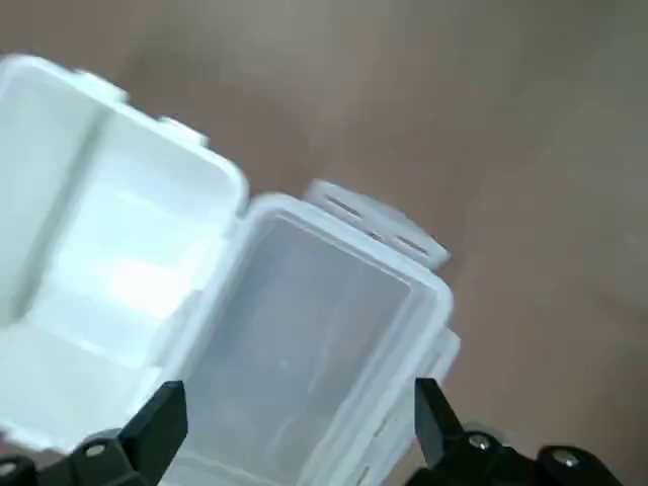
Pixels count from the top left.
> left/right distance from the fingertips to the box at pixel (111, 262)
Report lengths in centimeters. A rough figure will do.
It's 17 cm left.
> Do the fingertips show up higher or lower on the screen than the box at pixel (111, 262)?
In the photo, the fingertips appear lower than the box at pixel (111, 262).
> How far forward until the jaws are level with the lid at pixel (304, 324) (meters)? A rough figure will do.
Looks like 0.20 m.
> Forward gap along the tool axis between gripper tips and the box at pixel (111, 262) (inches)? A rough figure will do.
About 7 in, forward only.
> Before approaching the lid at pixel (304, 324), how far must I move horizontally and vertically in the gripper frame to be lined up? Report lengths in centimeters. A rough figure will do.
The gripper should go 1 cm left and 4 cm down.
